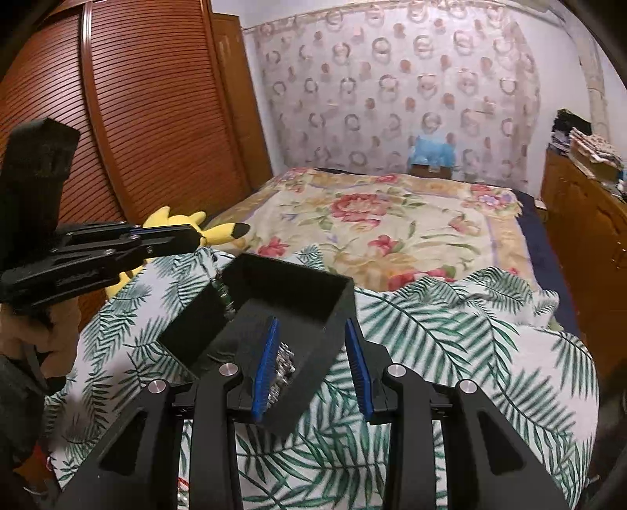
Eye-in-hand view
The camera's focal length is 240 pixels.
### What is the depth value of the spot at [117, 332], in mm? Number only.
265

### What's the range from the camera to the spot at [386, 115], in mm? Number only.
1551

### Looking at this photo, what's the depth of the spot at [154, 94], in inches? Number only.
26.8

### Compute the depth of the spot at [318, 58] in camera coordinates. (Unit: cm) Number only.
142.4

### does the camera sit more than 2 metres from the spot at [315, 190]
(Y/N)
N.

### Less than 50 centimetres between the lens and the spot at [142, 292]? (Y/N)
Y.

